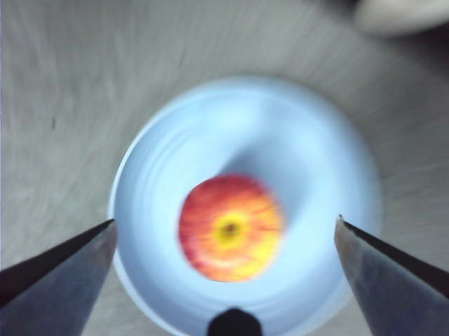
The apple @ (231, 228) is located 0.07 m from the end effector's fingertips.
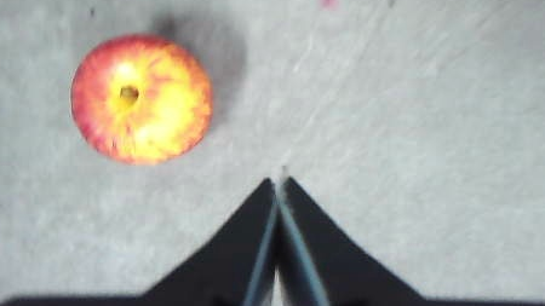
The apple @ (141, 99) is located 0.18 m from the end effector's fingertips.
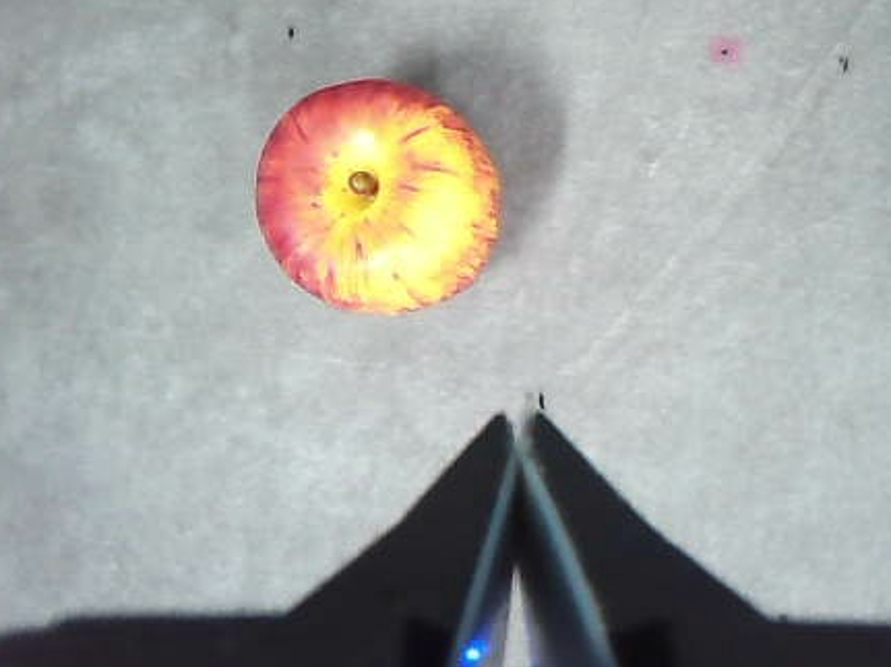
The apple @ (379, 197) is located 0.16 m from the end effector's fingertips.
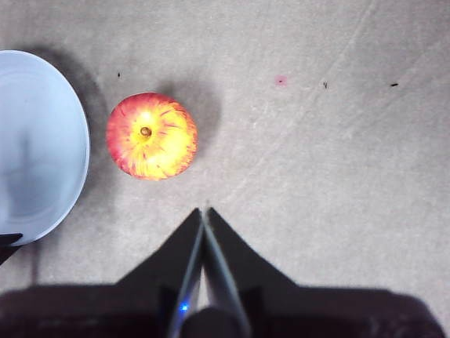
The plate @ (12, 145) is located 0.34 m from the end effector's fingertips.
